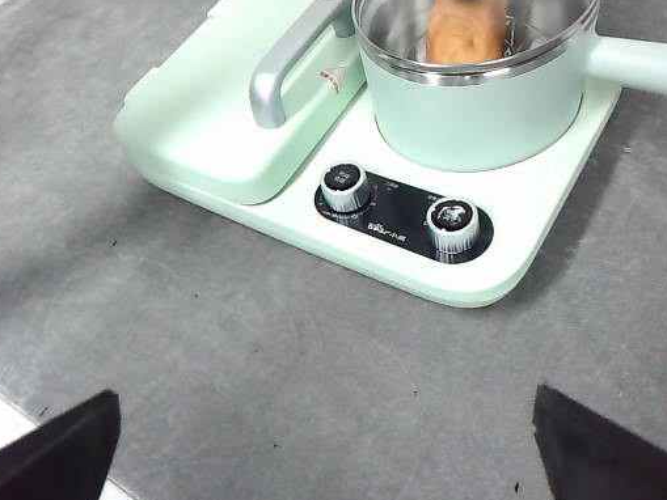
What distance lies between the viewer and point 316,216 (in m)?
0.43

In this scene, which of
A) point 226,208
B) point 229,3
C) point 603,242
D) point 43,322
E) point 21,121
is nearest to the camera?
point 603,242

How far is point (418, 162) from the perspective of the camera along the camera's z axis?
431 mm

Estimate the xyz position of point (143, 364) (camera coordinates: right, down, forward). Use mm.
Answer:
(-146, 88, 450)

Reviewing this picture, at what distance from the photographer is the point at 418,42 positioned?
43.7 centimetres

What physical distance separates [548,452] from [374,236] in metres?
0.30

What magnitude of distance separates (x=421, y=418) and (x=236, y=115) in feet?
0.86

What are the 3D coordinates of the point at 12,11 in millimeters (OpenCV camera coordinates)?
(-439, -327, 815)

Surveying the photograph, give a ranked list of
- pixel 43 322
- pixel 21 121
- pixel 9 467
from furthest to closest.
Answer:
pixel 21 121 → pixel 43 322 → pixel 9 467

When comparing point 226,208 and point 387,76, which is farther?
point 226,208

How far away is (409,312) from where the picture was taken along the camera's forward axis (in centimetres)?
42.8

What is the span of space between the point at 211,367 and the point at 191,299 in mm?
66

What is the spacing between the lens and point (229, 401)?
41.7cm

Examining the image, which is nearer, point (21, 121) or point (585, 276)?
point (585, 276)

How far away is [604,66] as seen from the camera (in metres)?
0.38

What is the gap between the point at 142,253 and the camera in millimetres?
516

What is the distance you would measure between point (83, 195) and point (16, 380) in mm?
191

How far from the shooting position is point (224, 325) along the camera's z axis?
0.46 meters

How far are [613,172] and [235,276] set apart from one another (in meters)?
0.31

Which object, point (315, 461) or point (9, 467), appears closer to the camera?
point (9, 467)

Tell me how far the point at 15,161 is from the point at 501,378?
53.7cm

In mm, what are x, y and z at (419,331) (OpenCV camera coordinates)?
(61, 58, 418)

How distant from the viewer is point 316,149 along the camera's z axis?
1.526ft
